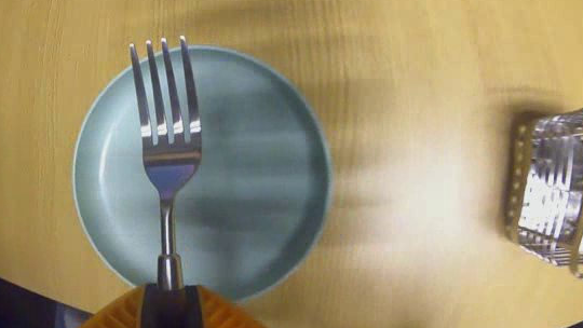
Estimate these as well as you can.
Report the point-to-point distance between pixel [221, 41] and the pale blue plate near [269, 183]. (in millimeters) approx. 136 millimetres
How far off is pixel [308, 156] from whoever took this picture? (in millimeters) approx. 246 millimetres
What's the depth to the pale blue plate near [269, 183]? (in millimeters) approx. 255 millimetres
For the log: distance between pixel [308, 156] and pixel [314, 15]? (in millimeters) approx. 127 millimetres
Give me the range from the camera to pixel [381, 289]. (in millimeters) approx. 247 millimetres
